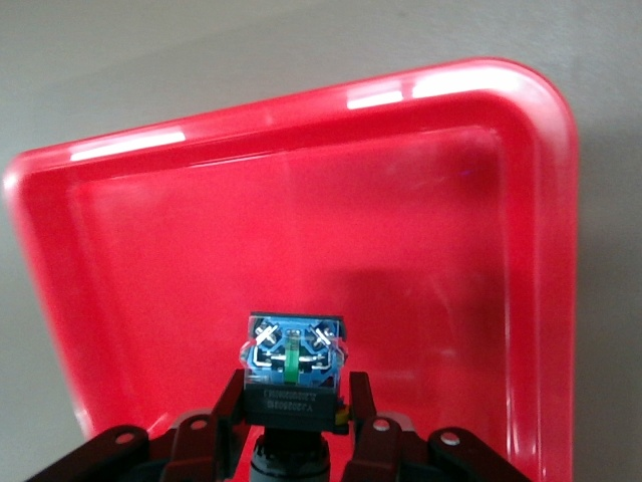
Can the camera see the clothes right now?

No

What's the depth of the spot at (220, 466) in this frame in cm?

The depth is 11.7cm.

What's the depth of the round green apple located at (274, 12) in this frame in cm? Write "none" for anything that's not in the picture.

none

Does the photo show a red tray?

Yes

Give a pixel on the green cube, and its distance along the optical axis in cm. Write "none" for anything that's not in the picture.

none

